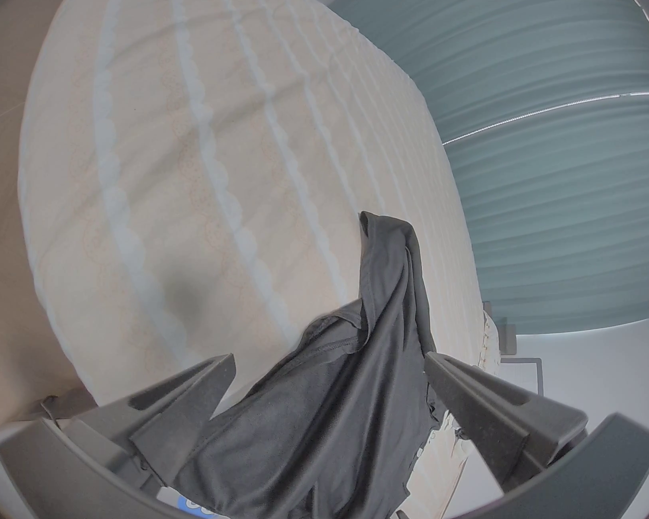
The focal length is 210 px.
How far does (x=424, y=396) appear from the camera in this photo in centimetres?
33.6

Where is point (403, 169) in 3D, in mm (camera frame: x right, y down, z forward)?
(170, -195, 406)

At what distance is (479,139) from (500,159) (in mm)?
198

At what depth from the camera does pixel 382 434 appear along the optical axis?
225mm

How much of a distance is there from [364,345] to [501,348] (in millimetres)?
1816

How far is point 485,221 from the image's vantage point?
1254 millimetres

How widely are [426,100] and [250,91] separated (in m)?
1.598

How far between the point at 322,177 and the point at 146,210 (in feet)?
0.567

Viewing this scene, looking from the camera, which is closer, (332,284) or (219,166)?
(219,166)

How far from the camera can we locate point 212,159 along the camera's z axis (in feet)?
0.456

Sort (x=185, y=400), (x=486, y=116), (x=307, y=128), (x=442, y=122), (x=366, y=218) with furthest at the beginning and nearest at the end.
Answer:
1. (x=442, y=122)
2. (x=486, y=116)
3. (x=366, y=218)
4. (x=307, y=128)
5. (x=185, y=400)

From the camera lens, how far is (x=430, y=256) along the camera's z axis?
0.443 metres

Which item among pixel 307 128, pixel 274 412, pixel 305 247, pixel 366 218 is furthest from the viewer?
pixel 366 218

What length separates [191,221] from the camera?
12.7 centimetres

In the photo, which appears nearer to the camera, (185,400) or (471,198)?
(185,400)

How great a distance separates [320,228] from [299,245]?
3.4cm

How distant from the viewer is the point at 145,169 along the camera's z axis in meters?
0.104

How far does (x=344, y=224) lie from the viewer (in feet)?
0.779

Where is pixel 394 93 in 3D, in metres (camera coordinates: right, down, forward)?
(0.213, -0.512, 0.507)

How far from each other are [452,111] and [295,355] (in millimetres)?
1685

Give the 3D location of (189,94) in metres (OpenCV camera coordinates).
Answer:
(-0.111, -0.134, 0.121)

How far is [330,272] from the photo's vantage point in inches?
8.31

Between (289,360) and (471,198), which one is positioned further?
(471,198)
